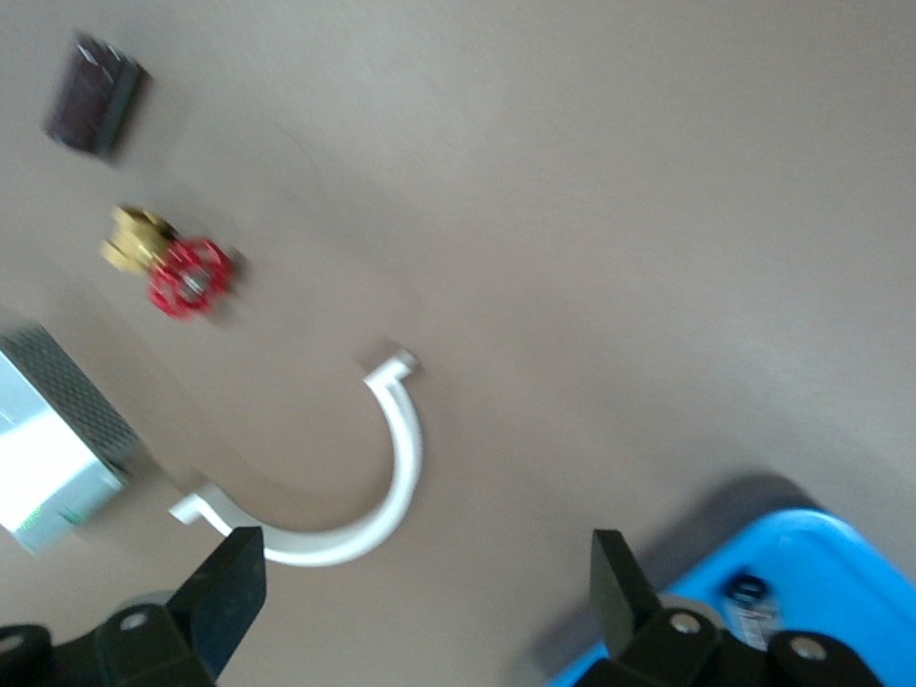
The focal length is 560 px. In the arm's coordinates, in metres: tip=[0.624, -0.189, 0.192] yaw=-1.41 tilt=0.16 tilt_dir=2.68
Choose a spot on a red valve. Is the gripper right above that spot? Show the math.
Red valve: pixel (188, 271)
Spot straight below the gripper: (474, 381)
Offset right in the image ≈ -0.161 m
Offset up in the image ≈ 0.075 m
Image right, in the arm's axes = (cos(yaw), sin(yaw)) = (cos(-1.41), sin(-1.41)) = (0.160, -0.987)
Image up, in the arm's axes = (-sin(yaw), cos(yaw)) = (0.987, 0.160)
Move = offset right × image right + offset up × image up = -0.161 × (0.160, -0.987) + 0.075 × (0.987, 0.160) = (0.048, 0.171) m
Goal = tip + move = (0.624, -0.189) + (0.048, 0.171) = (0.672, -0.018) m
Distance to move = √(0.048² + 0.171²) = 0.178 m
Lined up (within 0.02 m)? 0.178 ≥ 0.02, so no
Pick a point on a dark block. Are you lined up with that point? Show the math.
Dark block: pixel (93, 93)
Spot straight below the gripper: (474, 381)
Offset right in the image ≈ -0.214 m
Offset up in the image ≈ 0.174 m
Image right, in the arm's axes = (cos(yaw), sin(yaw)) = (cos(-1.41), sin(-1.41)) = (0.160, -0.987)
Image up, in the arm's axes = (-sin(yaw), cos(yaw)) = (0.987, 0.160)
Move = offset right × image right + offset up × image up = -0.214 × (0.160, -0.987) + 0.174 × (0.987, 0.160) = (0.137, 0.239) m
Goal = tip + move = (0.624, -0.189) + (0.137, 0.239) = (0.761, 0.050) m
Distance to move = √(0.137² + 0.239²) = 0.275 m
Lined up (within 0.02 m)? 0.275 ≥ 0.02, so no
